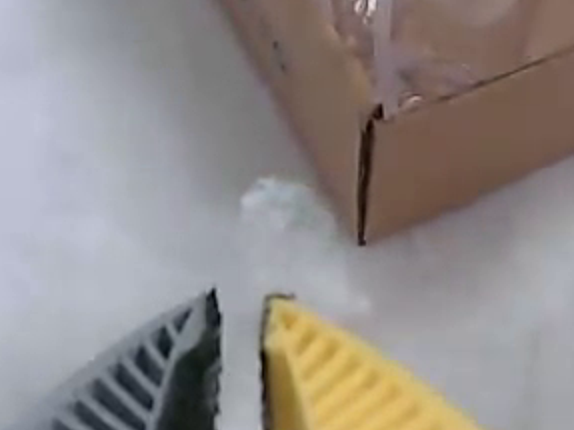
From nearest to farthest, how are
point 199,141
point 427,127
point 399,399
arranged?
point 399,399
point 427,127
point 199,141

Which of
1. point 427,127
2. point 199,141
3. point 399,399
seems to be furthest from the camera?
point 199,141

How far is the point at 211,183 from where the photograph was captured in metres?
0.23

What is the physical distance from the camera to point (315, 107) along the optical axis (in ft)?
0.69

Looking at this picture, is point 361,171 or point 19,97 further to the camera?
point 19,97

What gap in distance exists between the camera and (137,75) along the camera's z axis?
0.25m

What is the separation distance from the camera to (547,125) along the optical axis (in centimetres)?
21.4

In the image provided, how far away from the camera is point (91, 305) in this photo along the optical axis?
0.22 meters

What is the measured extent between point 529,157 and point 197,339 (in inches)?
5.01

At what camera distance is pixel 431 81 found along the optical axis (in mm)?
241

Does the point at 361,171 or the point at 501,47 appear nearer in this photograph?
the point at 361,171

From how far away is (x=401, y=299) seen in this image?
21.7 centimetres

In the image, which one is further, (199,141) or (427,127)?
(199,141)

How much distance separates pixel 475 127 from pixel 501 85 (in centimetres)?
1.3

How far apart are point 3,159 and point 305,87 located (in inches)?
3.34

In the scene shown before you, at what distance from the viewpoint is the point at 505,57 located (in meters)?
0.25

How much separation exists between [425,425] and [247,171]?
13.5 cm

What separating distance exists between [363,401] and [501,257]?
0.12 meters

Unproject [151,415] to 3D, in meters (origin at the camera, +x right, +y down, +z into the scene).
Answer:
(-0.016, 0.023, 0.107)

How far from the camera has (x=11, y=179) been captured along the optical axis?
0.773ft

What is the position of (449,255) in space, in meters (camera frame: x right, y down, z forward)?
(0.040, 0.010, 0.222)

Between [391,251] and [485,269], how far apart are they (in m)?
0.02

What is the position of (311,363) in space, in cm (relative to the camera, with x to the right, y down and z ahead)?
(0.3, 1.9, 12.2)
